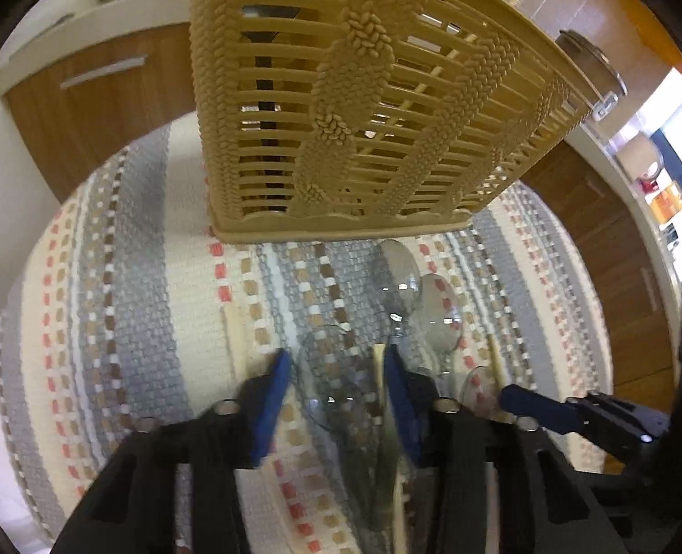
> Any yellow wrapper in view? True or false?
false
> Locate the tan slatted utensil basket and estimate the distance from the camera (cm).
(340, 124), 8.6 cm
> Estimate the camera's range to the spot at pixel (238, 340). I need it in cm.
about 12.6 cm
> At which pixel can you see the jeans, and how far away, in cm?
I don't see any jeans in this image.
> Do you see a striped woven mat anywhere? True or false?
true
